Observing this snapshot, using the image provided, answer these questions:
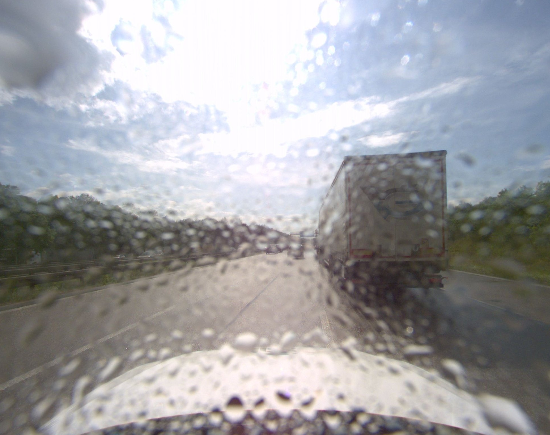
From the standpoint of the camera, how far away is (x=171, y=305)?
673cm

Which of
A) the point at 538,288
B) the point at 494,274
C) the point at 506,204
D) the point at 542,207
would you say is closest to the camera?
the point at 538,288

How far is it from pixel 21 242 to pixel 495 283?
49.0 metres

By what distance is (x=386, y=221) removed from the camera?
282 inches

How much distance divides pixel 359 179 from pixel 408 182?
3.92 feet

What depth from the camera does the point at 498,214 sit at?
2439 centimetres

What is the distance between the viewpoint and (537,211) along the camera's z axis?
70.2ft

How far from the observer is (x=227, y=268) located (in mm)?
17677

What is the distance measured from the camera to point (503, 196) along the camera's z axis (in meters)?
24.5

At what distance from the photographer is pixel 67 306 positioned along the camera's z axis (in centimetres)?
698

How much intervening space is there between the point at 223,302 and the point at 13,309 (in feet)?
20.4

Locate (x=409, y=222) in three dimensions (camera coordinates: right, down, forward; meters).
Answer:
(3.43, 0.13, 7.10)

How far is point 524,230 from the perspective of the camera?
72.9 feet

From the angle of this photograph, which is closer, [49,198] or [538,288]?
[538,288]

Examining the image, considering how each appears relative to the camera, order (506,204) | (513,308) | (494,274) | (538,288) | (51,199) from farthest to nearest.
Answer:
(51,199) > (506,204) > (494,274) > (538,288) > (513,308)

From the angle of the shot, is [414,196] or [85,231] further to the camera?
[85,231]

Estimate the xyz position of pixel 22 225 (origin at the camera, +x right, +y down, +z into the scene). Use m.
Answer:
(-32.58, 1.11, 34.76)

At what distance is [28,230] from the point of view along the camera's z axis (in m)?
35.2

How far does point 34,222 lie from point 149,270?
1340 inches

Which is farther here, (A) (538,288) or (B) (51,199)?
(B) (51,199)

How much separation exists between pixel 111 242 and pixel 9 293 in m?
54.1

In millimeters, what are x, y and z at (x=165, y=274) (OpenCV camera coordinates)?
(-6387, 3273, 15563)

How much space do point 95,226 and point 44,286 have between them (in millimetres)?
51027
